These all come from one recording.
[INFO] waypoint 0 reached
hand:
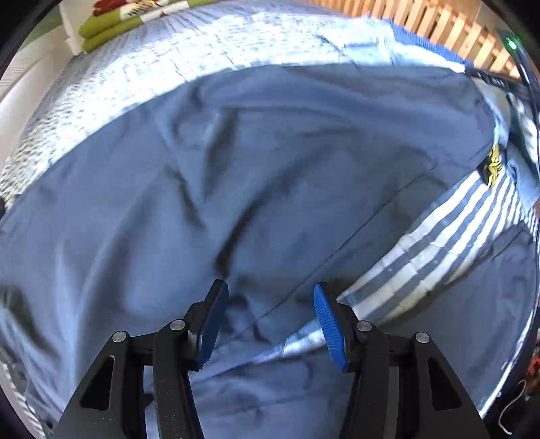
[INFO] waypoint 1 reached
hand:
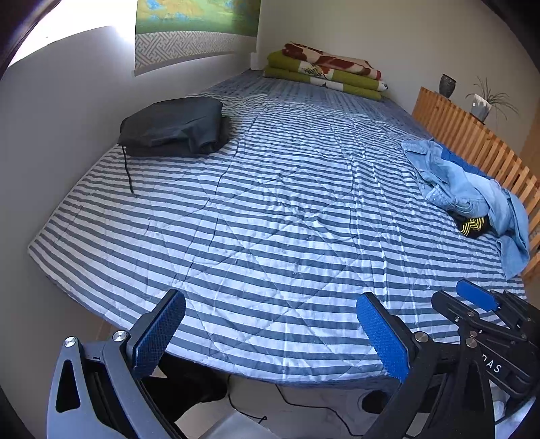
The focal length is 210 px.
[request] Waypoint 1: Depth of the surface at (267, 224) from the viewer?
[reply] Maybe 32.8 cm.
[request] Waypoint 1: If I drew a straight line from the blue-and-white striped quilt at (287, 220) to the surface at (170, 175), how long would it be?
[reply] Roughly 26.7 cm.
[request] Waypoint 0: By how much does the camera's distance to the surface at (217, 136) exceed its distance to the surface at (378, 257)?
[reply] Something like 2.7 cm.
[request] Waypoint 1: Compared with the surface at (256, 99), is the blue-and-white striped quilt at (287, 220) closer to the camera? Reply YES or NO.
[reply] YES
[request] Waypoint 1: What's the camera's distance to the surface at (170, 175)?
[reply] I'd estimate 39.6 cm.
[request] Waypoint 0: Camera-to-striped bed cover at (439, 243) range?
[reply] Around 13.9 cm.
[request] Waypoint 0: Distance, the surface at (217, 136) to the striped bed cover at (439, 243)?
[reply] roughly 21.4 cm
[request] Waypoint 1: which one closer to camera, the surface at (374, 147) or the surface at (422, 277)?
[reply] The surface at (422, 277).
